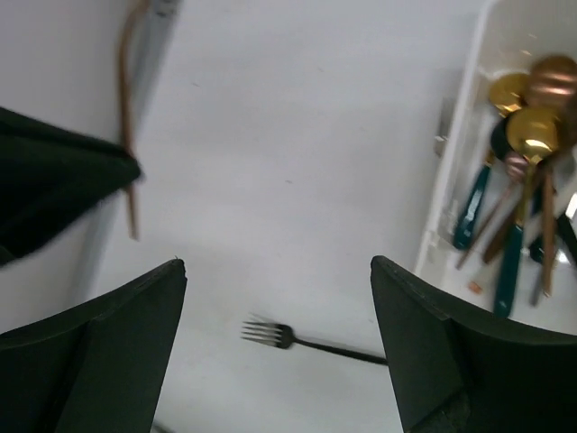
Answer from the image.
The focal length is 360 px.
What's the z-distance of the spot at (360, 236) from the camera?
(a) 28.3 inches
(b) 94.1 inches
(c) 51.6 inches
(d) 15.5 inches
(d)

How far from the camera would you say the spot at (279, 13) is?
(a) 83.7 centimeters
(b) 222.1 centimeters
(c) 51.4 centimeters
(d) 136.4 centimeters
(c)

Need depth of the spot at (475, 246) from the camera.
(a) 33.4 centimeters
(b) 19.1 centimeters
(a)

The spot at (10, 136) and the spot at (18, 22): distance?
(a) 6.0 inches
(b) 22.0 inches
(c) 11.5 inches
(b)

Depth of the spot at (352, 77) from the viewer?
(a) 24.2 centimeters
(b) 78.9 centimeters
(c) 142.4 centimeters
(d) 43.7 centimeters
(d)

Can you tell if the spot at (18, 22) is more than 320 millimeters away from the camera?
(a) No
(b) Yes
(b)

